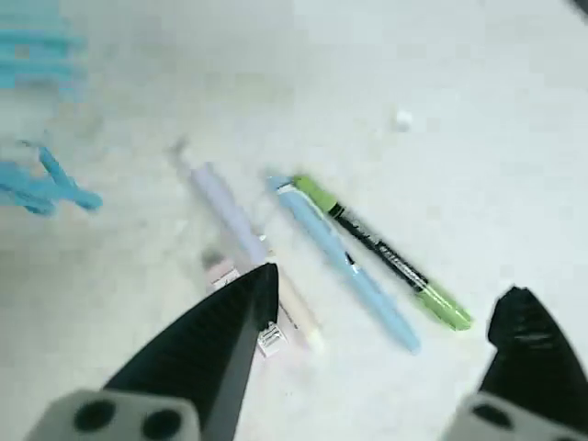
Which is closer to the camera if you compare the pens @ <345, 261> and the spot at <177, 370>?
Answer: spot at <177, 370>
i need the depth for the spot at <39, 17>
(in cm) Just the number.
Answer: 21.3
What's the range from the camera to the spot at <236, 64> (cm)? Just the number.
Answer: 23.3
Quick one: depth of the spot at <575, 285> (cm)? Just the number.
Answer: 27.1
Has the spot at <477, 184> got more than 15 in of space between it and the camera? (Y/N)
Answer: N
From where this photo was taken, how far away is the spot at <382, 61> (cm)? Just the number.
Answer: 25.0
